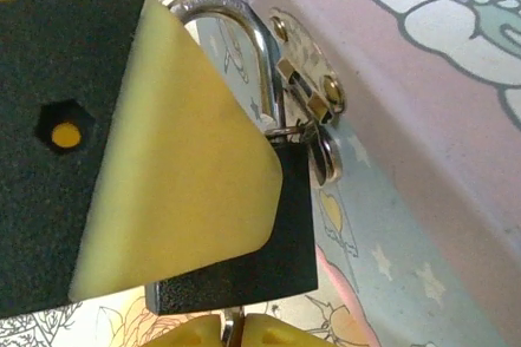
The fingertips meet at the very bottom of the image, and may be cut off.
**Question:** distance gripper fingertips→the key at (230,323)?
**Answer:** 1.2 cm.

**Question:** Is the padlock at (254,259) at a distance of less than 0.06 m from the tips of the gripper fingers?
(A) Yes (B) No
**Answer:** (A) Yes

